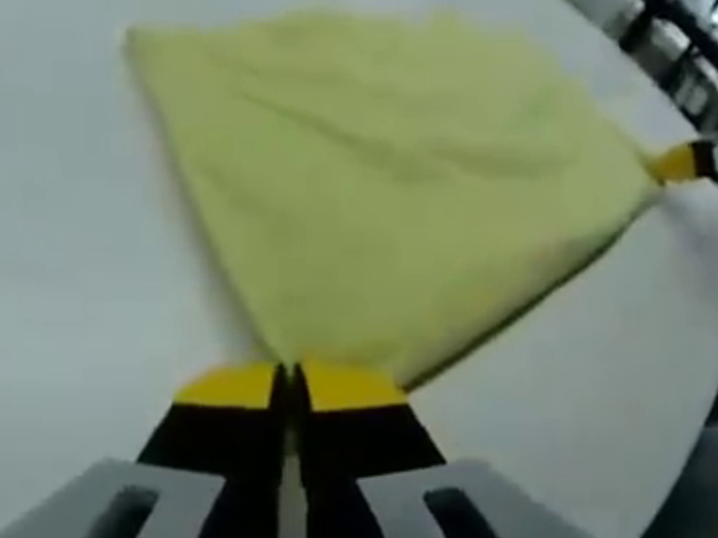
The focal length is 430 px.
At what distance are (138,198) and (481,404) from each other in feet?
0.50

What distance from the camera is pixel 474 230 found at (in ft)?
0.60

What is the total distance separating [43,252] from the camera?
0.12 metres

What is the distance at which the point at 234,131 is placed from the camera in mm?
170

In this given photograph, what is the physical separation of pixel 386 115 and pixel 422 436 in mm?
163

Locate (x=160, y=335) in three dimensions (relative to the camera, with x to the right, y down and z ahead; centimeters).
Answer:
(-6.2, 2.3, 12.6)

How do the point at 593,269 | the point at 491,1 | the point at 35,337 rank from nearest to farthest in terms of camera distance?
the point at 35,337
the point at 593,269
the point at 491,1

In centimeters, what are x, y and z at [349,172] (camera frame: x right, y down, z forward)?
(-0.4, -4.1, 17.8)

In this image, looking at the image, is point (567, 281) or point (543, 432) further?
point (567, 281)

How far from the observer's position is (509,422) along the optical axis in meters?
0.15

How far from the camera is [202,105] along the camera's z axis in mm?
172

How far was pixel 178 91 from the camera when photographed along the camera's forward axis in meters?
0.17

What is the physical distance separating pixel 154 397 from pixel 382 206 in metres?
0.11

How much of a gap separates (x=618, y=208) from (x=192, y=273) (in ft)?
0.82

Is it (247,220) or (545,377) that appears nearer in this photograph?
(247,220)

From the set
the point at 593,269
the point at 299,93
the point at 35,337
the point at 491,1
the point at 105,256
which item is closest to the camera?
the point at 35,337

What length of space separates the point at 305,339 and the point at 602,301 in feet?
0.55

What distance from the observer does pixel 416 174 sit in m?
0.19

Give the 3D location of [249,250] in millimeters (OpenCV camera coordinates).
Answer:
(-38, -6, 144)

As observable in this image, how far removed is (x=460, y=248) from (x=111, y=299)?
0.13 meters

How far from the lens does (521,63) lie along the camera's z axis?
0.31 meters

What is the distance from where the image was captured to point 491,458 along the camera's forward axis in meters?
0.14
